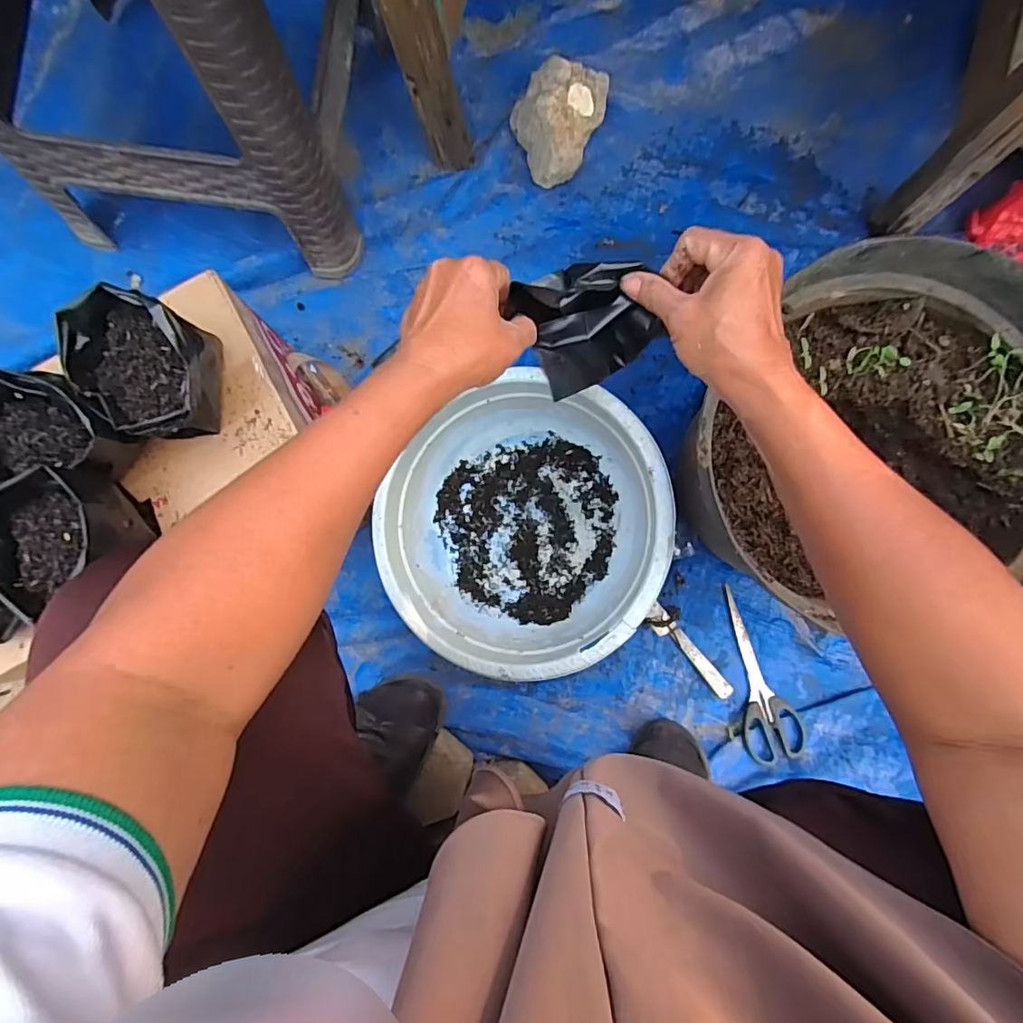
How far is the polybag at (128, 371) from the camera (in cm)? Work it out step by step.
Edges: (60, 359), (222, 359)
Physical size ≈ 13.8 cm
Apparent size = 222 − 60 = 162 px
Focal length ≈ 520 px
Distance = focal length × physical size ÷ apparent size = 520 × 13.8 ÷ 162 = 44.3 cm
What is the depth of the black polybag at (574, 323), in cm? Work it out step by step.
Edges: (502, 310), (649, 270)
Physical size ≈ 11.9 cm
Apparent size = √((649 − 502)² + (310 − 270)²) = 152 px
Distance = focal length × physical size ÷ apparent size = 520 × 11.9 ÷ 152 = 40.7 cm
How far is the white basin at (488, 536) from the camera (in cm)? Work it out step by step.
Edges: (523, 365), (523, 681)
Physical size ≈ 34.0 cm
Apparent size = 681 − 365 = 316 px
Distance = focal length × physical size ÷ apparent size = 520 × 34.0 ÷ 316 = 55.9 cm
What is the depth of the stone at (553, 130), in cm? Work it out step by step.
Edges: (590, 67), (533, 182)
Physical size ≈ 16.1 cm
Apparent size = √((590 − 533)² + (182 − 67)²) = 128 px
Distance = focal length × physical size ÷ apparent size = 520 × 16.1 ÷ 128 = 65.4 cm
